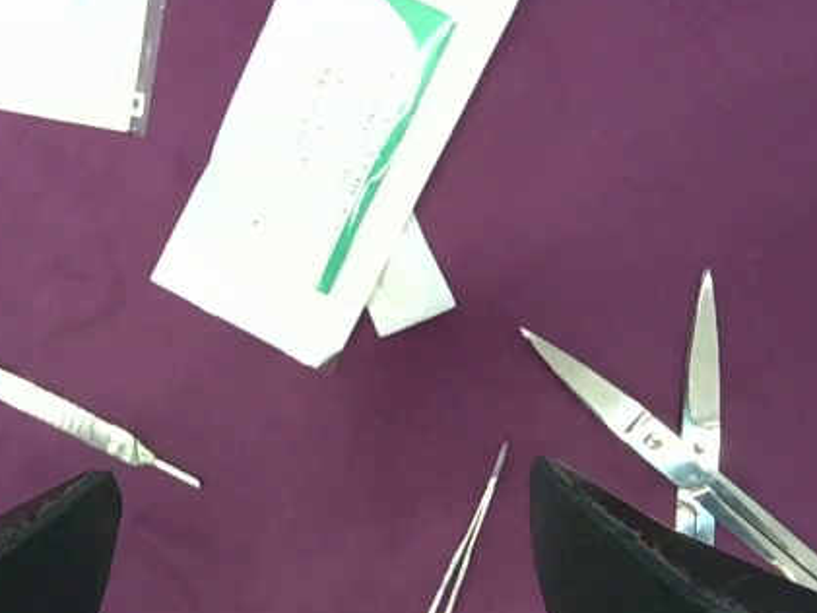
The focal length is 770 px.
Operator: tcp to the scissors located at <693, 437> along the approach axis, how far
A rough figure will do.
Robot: Close to 4 centimetres.
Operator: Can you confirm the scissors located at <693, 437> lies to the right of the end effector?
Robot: yes
